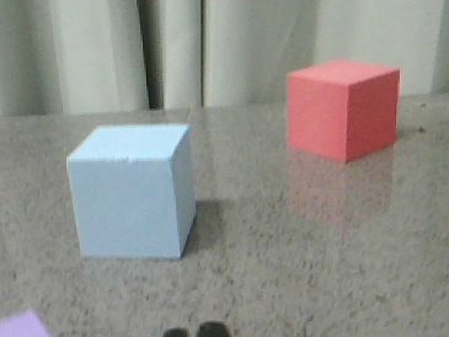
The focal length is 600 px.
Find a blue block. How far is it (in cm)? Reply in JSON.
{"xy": [129, 171], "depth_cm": 33.1}
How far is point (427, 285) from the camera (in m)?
0.304
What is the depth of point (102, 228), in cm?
34.8
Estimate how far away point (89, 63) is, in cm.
63.1
